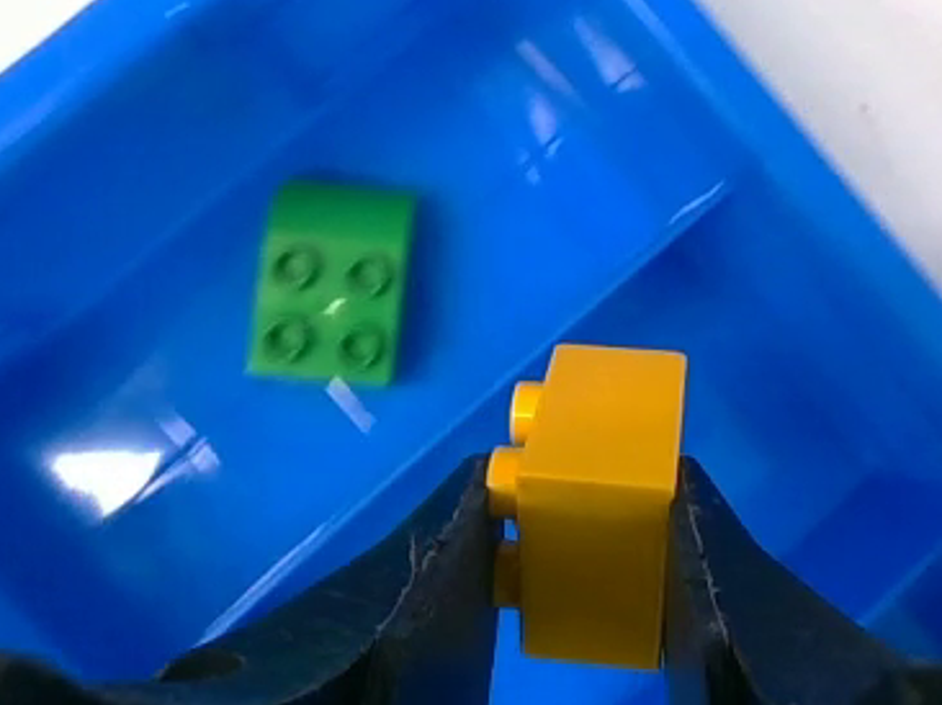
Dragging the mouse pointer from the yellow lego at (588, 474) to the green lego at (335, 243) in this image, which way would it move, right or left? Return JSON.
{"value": "left"}
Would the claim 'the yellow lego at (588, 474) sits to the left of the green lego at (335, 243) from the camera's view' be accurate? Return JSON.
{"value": "no"}
